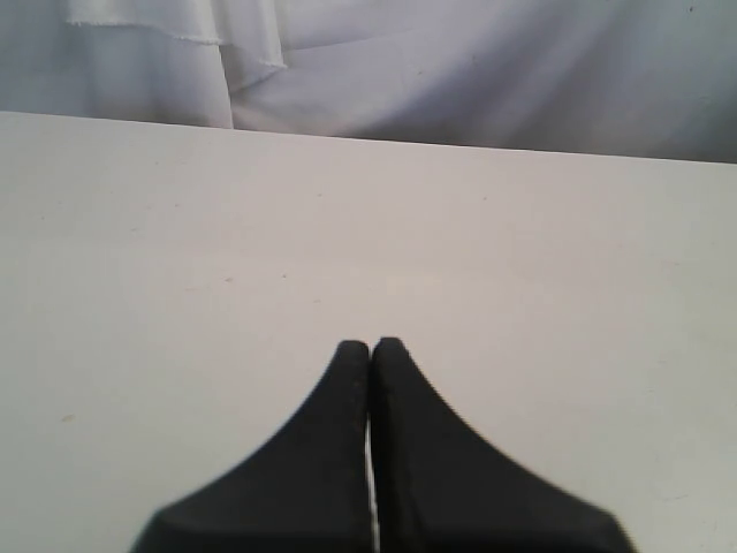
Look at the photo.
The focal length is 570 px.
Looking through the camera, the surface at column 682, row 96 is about 0.828m away.
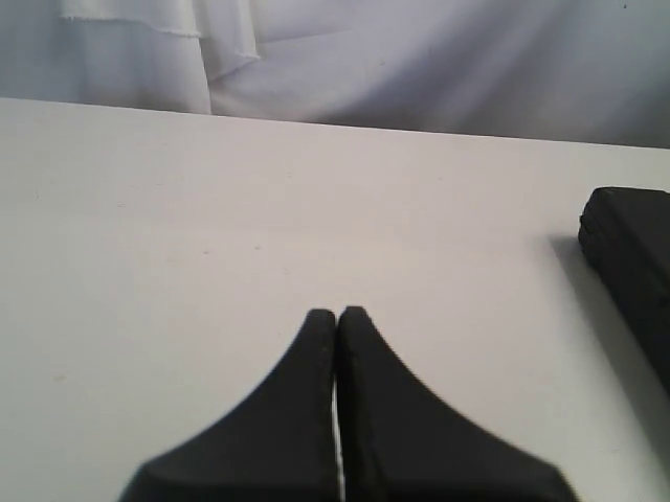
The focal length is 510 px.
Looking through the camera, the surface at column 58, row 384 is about 0.319m away.
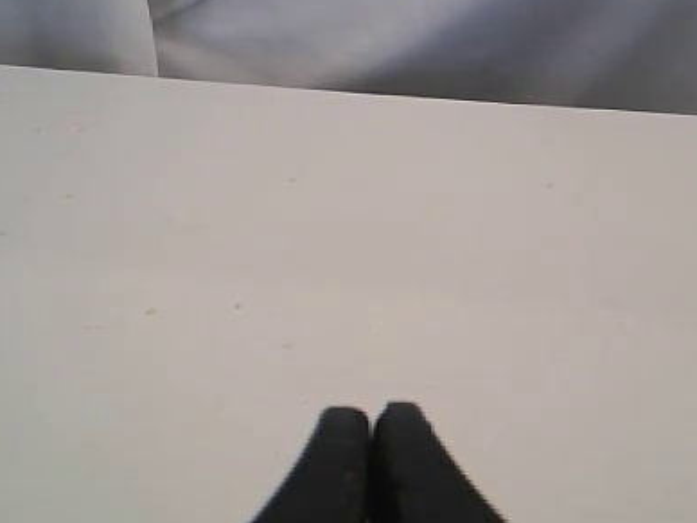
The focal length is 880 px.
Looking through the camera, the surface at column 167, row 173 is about 0.559m away.
